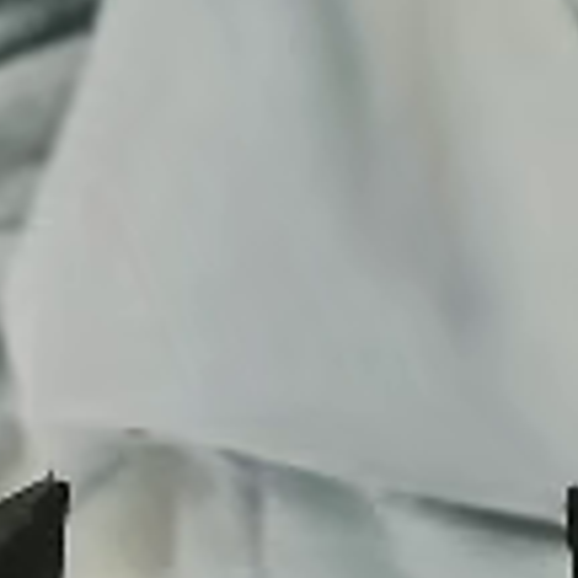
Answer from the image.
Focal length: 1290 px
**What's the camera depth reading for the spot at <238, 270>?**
27.5 cm

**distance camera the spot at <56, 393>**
27.6 cm

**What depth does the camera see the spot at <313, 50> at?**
27.3 cm

